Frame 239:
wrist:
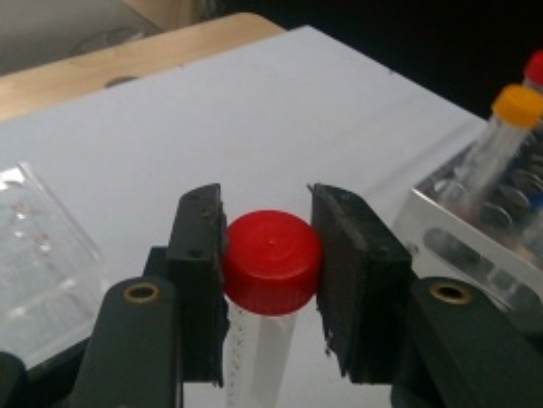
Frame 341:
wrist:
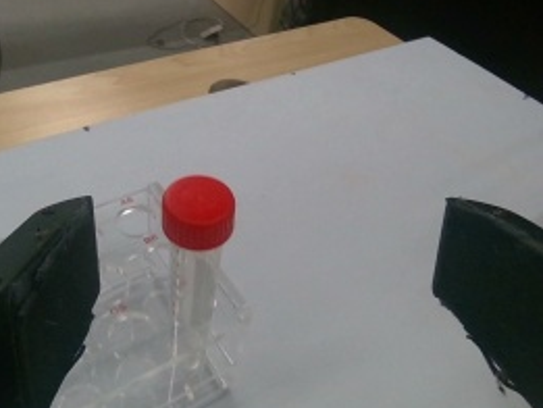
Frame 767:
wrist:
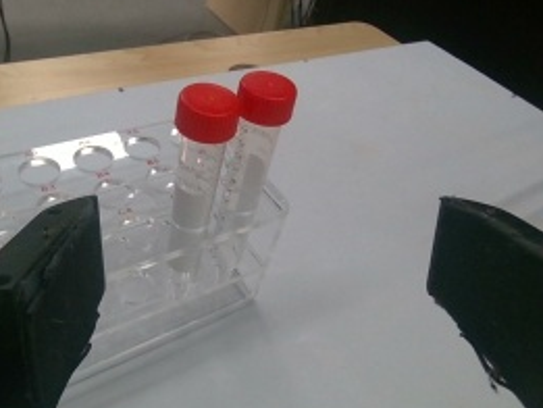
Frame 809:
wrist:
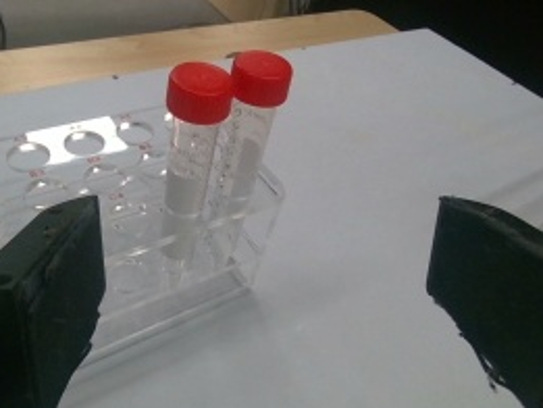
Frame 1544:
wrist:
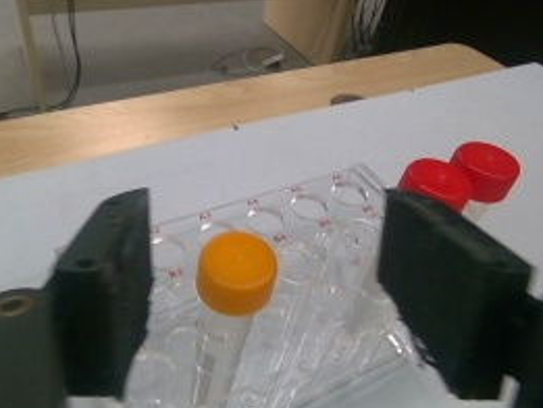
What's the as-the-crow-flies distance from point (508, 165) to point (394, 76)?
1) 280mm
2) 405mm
2) 405mm
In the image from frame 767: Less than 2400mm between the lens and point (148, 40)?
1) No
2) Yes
2) Yes
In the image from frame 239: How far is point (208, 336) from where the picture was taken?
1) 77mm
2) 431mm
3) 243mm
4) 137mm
1) 77mm
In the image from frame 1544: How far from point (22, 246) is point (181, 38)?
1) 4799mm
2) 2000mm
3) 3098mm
2) 2000mm
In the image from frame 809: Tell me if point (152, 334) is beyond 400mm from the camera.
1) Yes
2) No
2) No
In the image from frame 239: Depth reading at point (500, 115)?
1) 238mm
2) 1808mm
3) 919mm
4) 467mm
1) 238mm
